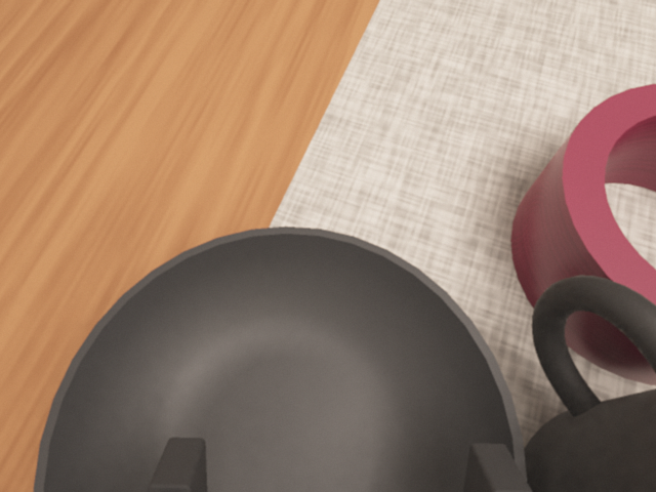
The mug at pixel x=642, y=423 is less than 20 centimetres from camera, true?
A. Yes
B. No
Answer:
A
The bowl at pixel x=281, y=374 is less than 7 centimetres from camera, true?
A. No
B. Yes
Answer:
A
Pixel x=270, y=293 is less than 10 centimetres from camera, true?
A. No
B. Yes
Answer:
A
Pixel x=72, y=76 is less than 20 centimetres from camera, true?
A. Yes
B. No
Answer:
B
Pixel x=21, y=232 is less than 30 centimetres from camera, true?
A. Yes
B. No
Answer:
A
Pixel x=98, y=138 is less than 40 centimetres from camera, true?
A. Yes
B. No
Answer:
A
